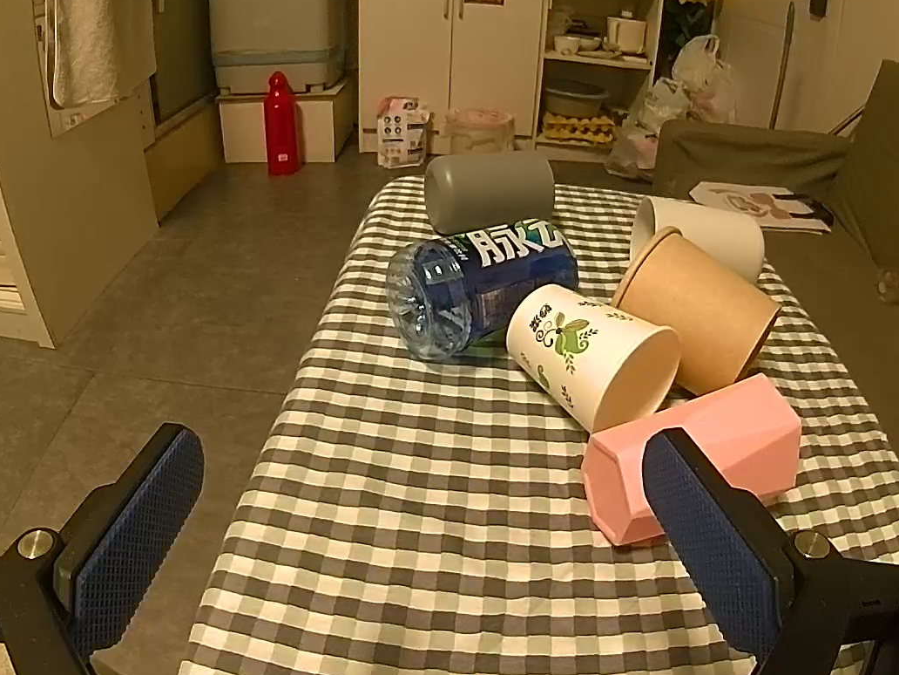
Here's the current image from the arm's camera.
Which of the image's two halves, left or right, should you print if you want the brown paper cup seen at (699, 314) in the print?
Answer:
right
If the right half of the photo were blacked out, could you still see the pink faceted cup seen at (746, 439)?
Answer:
no
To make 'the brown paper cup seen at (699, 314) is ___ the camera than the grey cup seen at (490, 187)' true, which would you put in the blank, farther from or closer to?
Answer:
closer to
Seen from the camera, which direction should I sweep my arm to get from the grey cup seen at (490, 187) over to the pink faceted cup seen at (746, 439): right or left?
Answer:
right
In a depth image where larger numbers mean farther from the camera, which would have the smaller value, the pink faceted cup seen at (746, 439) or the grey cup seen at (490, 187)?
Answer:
the pink faceted cup
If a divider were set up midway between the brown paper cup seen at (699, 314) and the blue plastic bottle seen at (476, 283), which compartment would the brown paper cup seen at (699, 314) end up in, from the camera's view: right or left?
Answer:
right
